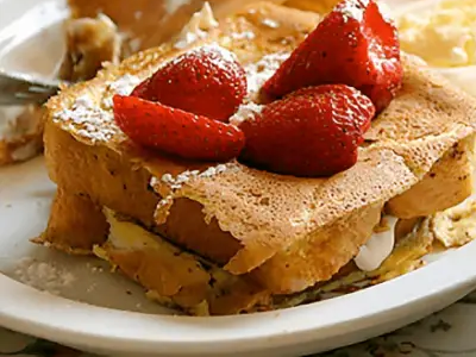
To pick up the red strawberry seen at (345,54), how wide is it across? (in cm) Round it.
3
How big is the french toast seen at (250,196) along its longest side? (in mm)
113
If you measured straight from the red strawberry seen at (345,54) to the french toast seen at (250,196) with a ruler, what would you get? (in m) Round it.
0.05
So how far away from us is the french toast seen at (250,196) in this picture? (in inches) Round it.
16
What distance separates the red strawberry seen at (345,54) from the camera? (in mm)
430
